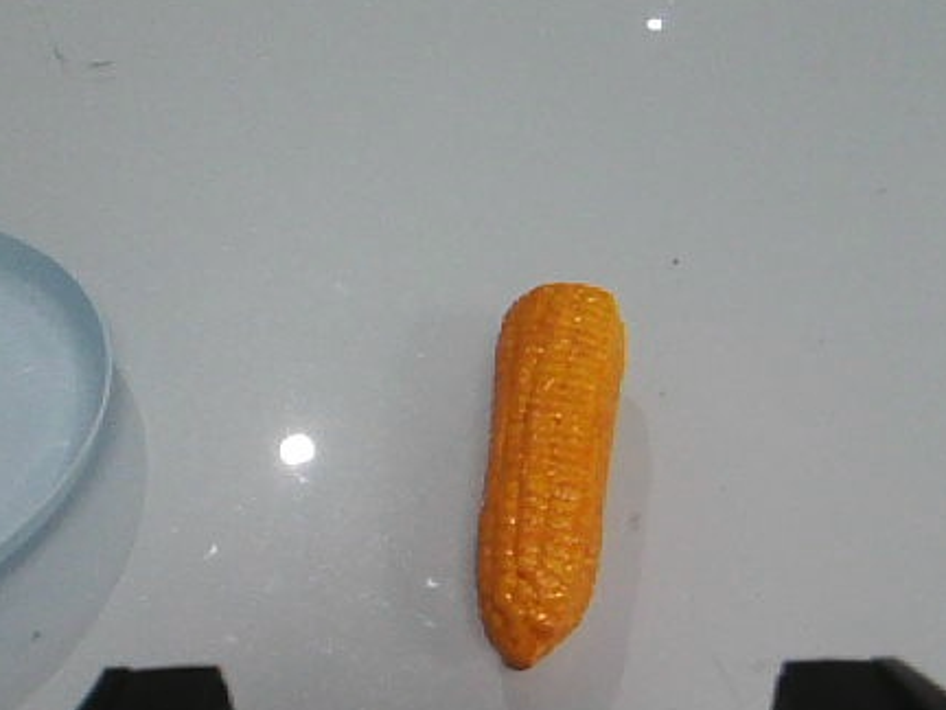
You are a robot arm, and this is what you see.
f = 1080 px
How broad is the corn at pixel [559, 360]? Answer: Around 0.036 m, I'd say.
